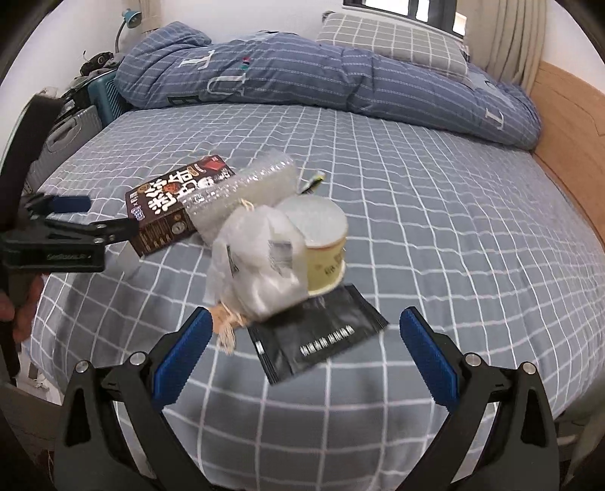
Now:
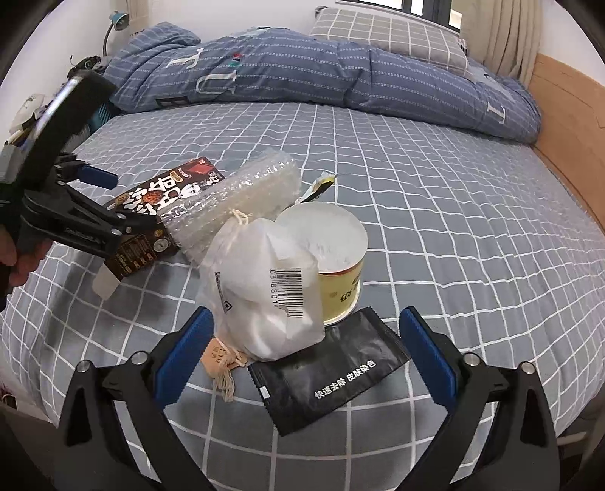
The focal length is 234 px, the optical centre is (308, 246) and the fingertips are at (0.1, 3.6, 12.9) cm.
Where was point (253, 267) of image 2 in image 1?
[256, 240]
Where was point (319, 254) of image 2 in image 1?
[307, 232]
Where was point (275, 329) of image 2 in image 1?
[270, 287]
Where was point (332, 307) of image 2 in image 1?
[318, 278]
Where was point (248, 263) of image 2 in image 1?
[252, 238]
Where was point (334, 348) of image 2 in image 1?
[319, 314]
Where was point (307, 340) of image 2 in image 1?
[295, 297]
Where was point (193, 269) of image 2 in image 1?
[205, 249]
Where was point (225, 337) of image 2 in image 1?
[231, 301]
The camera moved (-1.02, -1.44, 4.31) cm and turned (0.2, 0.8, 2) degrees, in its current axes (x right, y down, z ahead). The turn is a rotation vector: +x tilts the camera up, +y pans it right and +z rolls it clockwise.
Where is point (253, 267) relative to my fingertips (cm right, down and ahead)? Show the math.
Match in image 1: (256, 240)
Lens distortion: small
With the camera's turn undone = (256, 240) rotated by (-0.2, -0.8, -2) degrees = (252, 243)
Disparity in y = 243 - 267 = -24 px
Pixels from centre = 243 - 246 = -3 px
Depth = (focal length * move down - pixels from centre * move ahead) / disparity = (234 * (-1.44) - (-3) * 4.31) / (-24) = (-336.96 - (-12.93)) / (-24) = -324.03 / (-24) = 13.5 cm
Right of the camera = (x - centre x) * depth / focal length = (253 - 308) * 13.5 / 234 = -3.2 cm
Down from the camera = (y - centre y) * depth / focal length = (267 - 246) * 13.5 / 234 = 1.2 cm
From the fingertips = (right, down, depth) - fingertips = (-3.2, 1.2, 13.5) - (0.1, 3.6, 12.9) = (-3.3, -2.4, 0.6) cm
Would closing now pinch that exact spot? no
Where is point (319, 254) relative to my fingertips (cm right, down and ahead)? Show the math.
Match in image 1: (307, 232)
Lens distortion: small
With the camera's turn undone = (307, 232) rotated by (-0.2, -0.8, -2) degrees = (303, 233)
Disparity in y = 233 - 254 = -21 px
Pixels from centre = 233 - 246 = -13 px
Depth = (focal length * move down - pixels from centre * move ahead) / disparity = (234 * (-1.44) - (-13) * 4.31) / (-21) = (-336.96 - (-56.03)) / (-21) = -280.93 / (-21) = 13.4 cm
Right of the camera = (x - centre x) * depth / focal length = (319 - 308) * 13.4 / 234 = 0.6 cm
Down from the camera = (y - centre y) * depth / focal length = (254 - 246) * 13.4 / 234 = 0.5 cm
From the fingertips = (right, down, depth) - fingertips = (0.6, 0.5, 13.4) - (0.1, 3.6, 12.9) = (0.5, -3.1, 0.5) cm
Would closing now pinch that exact spot? no
